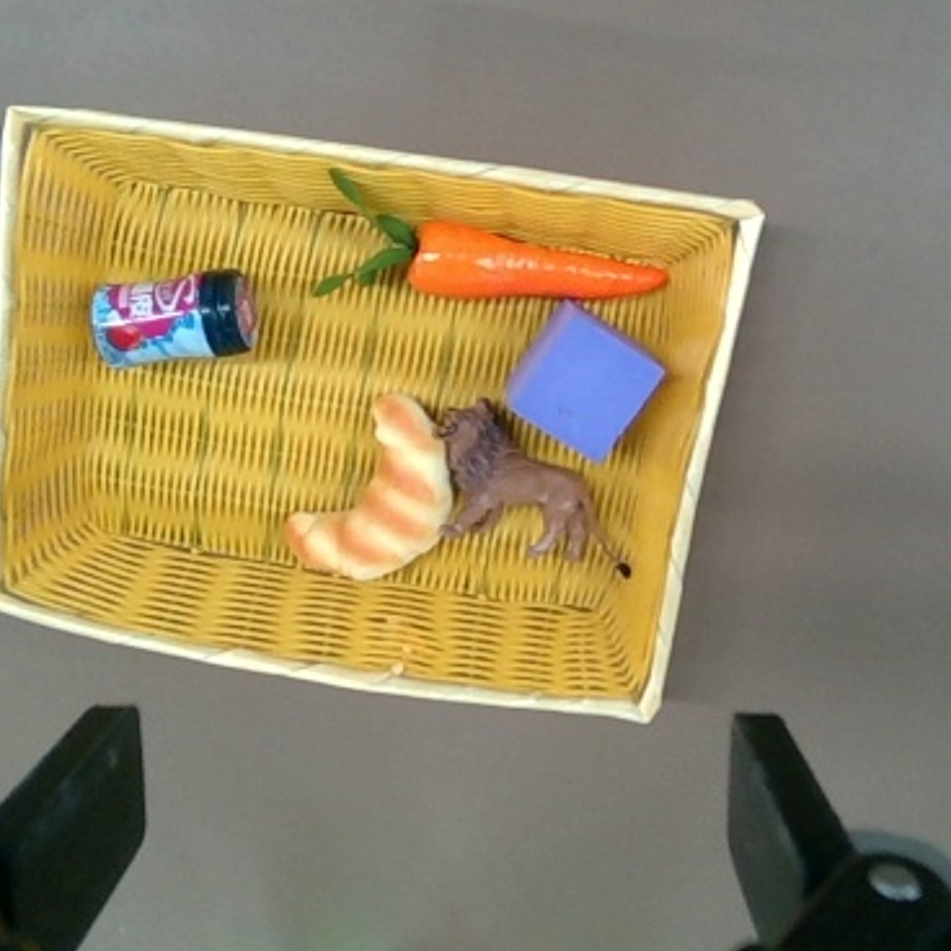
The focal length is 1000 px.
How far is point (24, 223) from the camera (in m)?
0.53
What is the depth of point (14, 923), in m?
0.11
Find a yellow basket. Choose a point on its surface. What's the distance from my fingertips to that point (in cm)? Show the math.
Where the fingertips would meet: at (447, 735), depth ≈ 16.4 cm
Yellow basket: at (140, 489), depth ≈ 60.6 cm
Ahead = object depth - fingertip depth = 60.6 - 16.4 = 44.2 cm
Right of the fingertips ≈ -21.5 cm
Down from the fingertips ≈ 1.2 cm
Straight-line distance = √(ahead² + right² + down²) = √(44.2² + (-21.5)² + 1.2²) = 49.2 cm
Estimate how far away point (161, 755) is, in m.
0.64
